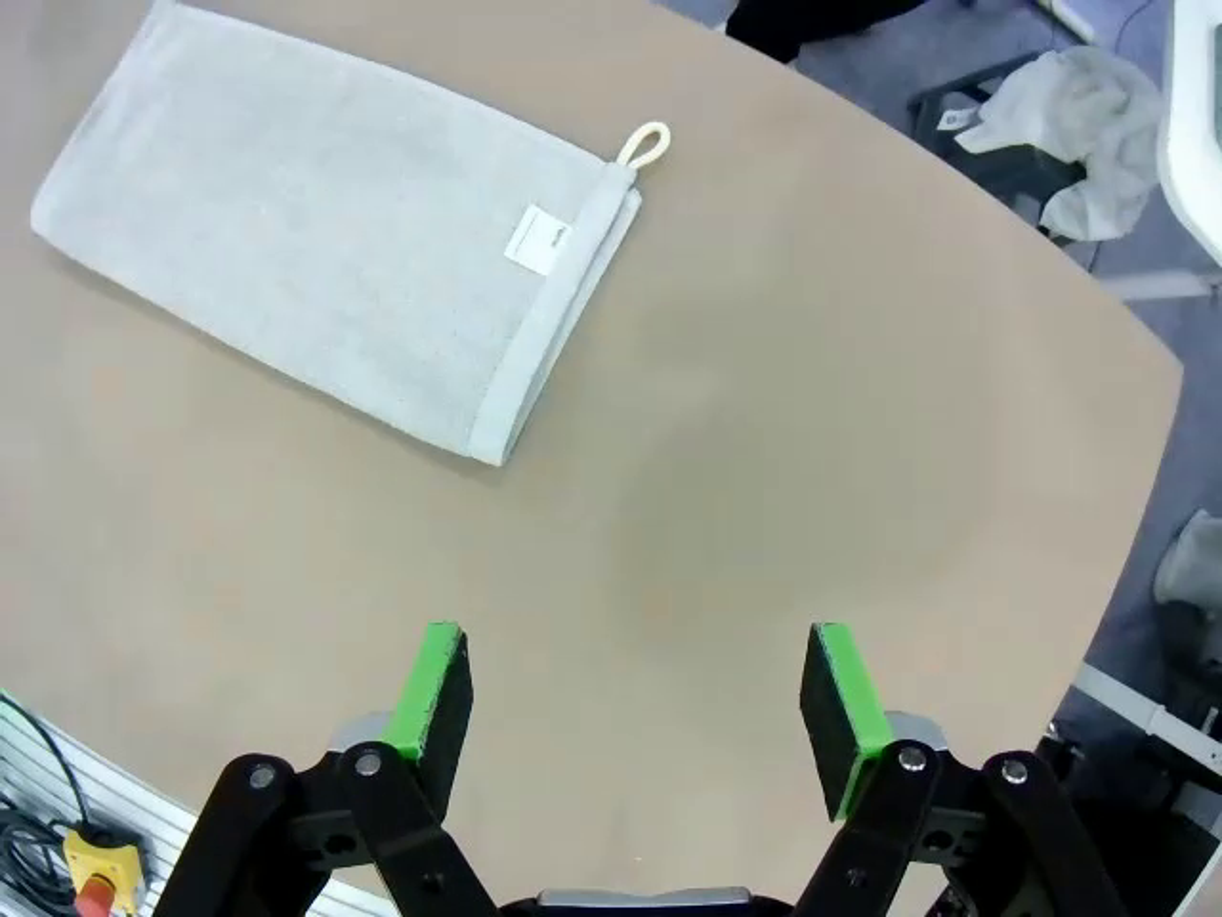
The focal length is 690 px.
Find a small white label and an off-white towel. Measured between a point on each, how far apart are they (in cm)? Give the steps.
Small white label: at (537, 243), depth ≈ 35.6 cm
Off-white towel: at (371, 230), depth ≈ 34.6 cm
Difference in the image plane ≈ 9.2 cm
Depth difference = 35.6 - 34.6 = 1.0 cm
Total distance = sqrt(difference in the image plane^2 + depth difference^2) = sqrt(9.2^2 + 1.0^2) = 9.3 cm
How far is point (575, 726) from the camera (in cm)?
39.6
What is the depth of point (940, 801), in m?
0.090
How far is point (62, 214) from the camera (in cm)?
31.8
